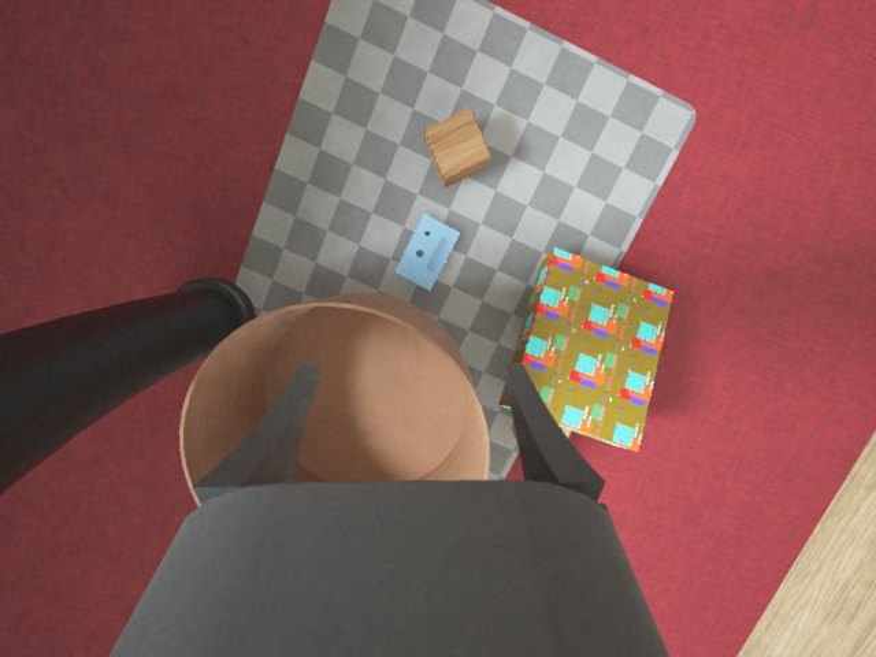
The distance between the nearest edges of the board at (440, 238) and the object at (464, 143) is 3 centimeters.
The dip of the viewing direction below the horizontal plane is 79°.
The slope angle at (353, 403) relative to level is 0°.
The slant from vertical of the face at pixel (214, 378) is 1°.
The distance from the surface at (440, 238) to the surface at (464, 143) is 10 centimeters.
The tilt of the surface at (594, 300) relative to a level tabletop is 21°.
